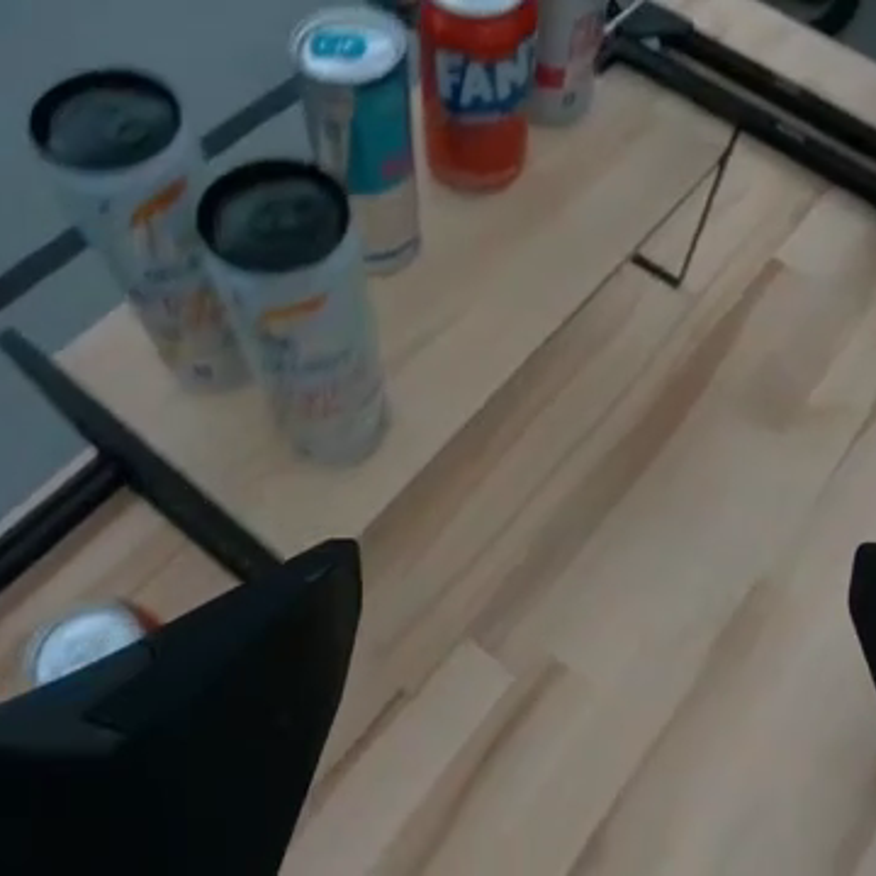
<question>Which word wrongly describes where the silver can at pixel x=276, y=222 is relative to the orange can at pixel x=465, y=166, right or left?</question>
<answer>right</answer>
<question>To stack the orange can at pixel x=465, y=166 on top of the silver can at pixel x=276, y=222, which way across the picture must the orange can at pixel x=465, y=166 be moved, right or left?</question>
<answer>left</answer>
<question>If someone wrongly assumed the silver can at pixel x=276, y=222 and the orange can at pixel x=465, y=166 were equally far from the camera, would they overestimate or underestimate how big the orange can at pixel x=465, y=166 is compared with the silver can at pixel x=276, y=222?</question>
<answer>underestimate</answer>
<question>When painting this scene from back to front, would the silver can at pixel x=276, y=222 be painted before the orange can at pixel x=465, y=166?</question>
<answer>no</answer>
